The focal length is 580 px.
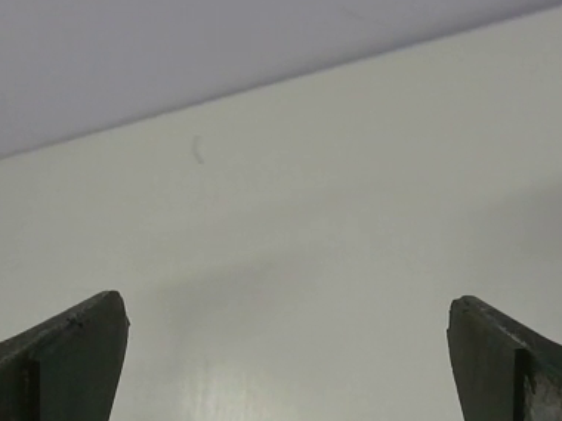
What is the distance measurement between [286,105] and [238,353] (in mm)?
226

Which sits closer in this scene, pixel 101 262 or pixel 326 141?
pixel 326 141

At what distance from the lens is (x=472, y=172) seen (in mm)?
413

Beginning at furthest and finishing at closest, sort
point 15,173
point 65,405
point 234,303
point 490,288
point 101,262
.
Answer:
1. point 15,173
2. point 101,262
3. point 234,303
4. point 490,288
5. point 65,405

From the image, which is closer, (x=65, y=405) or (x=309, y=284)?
(x=65, y=405)

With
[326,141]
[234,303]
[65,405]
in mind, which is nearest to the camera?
[65,405]

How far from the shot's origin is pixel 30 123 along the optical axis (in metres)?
0.62

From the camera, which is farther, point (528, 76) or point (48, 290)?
point (48, 290)

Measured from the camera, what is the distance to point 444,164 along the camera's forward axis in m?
0.43

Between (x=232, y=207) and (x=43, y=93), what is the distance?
23.7 centimetres

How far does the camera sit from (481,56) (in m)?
0.46

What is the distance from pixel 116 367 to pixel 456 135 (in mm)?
352

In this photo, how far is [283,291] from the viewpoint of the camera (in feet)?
1.42

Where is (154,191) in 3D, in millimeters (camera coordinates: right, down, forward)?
(-116, -17, 544)

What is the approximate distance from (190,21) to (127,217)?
183 mm

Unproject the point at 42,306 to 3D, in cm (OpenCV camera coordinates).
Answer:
(-21.7, 8.8, 53.5)

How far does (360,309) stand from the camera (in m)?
0.40

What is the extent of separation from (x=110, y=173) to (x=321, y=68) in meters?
0.23

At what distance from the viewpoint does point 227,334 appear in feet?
1.43

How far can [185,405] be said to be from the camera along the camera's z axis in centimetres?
42.3

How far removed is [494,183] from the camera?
15.82 inches

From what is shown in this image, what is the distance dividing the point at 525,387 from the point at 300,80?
0.47 meters

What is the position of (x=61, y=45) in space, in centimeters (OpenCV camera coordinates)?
(-19.2, -14.5, 52.5)
